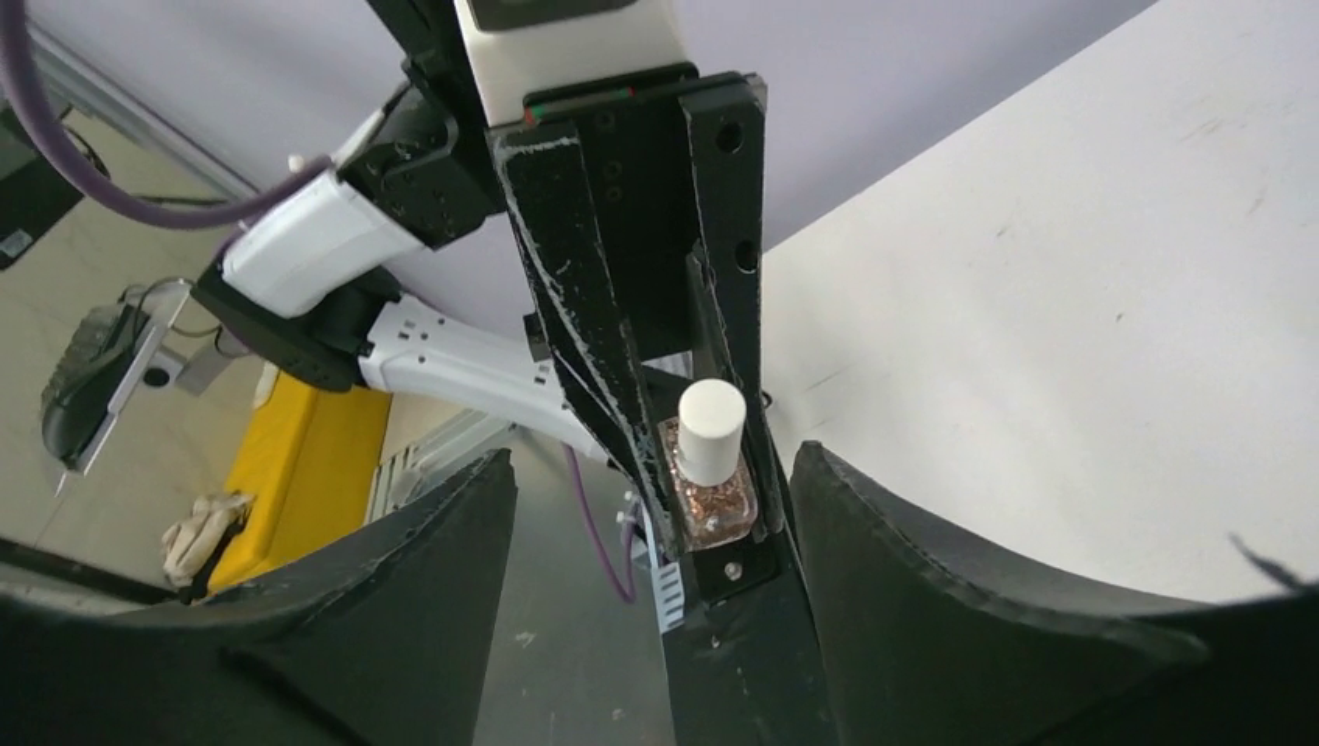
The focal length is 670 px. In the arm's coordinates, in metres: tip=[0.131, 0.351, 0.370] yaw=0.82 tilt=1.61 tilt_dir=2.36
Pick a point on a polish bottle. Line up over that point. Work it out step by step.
Polish bottle: pixel (713, 501)
Spot straight below the gripper: below the picture
Error right in the picture ≈ -0.007 m
Error up in the picture ≈ 0.010 m
Picture right, in the arm's axes = (cos(yaw), sin(yaw)) = (cos(0.82), sin(0.82)) = (0.682, 0.731)
Picture up, in the arm's axes = (-sin(yaw), cos(yaw)) = (-0.731, 0.682)
Move = error right × picture right + error up × picture up = -0.007 × (0.682, 0.731) + 0.010 × (-0.731, 0.682) = (-0.012, 0.002) m
Goal = tip + move = (0.131, 0.351) + (-0.012, 0.002) = (0.119, 0.353) m
Length of the move = √((-0.012)² + 0.002²) = 0.012 m
Lined up before moving (within 0.02 m)? 0.012 < 0.02, so yes
